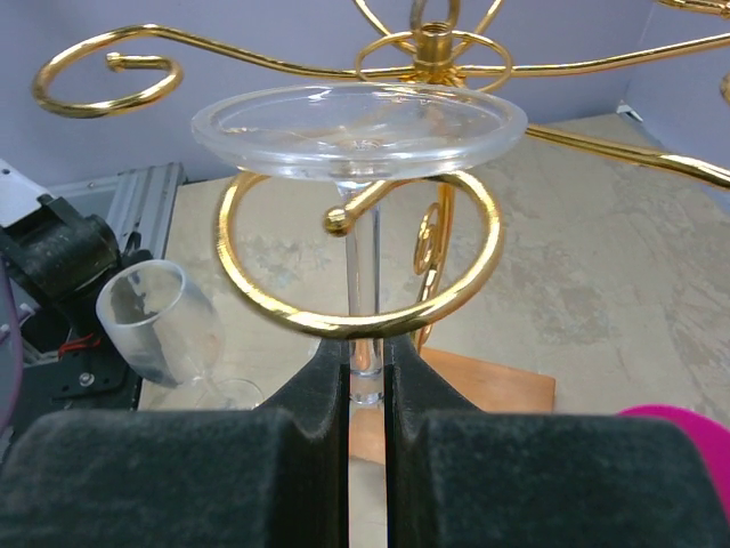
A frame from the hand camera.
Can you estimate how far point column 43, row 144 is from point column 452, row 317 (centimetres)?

64.1 centimetres.

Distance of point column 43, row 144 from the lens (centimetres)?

65.1 centimetres.

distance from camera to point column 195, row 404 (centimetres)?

43.2 centimetres.

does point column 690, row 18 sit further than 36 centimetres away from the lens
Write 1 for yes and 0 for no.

1

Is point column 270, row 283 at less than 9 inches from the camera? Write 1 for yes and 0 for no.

0

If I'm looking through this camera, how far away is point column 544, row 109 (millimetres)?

737 millimetres.

